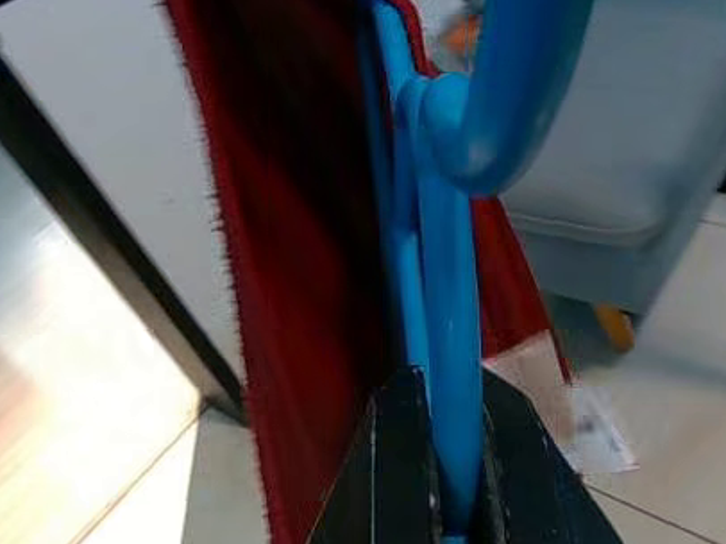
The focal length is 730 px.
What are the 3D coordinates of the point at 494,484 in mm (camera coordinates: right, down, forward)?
(14, 22, 73)

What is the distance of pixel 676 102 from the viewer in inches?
35.55

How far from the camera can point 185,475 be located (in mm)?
1241

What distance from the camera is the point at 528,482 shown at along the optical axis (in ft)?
0.24

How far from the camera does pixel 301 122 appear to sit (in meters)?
0.14

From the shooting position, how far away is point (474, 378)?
0.08 metres

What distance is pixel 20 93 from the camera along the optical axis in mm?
881

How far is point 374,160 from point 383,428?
63 millimetres

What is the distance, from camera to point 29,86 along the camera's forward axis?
884mm

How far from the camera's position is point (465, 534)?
76 mm

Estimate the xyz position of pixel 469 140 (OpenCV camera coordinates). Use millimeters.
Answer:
(9, -12, 63)

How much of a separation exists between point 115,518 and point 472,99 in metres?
1.32

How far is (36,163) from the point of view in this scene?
0.93 meters

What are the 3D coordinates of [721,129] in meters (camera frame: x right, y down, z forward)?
(0.458, -0.182, 0.905)
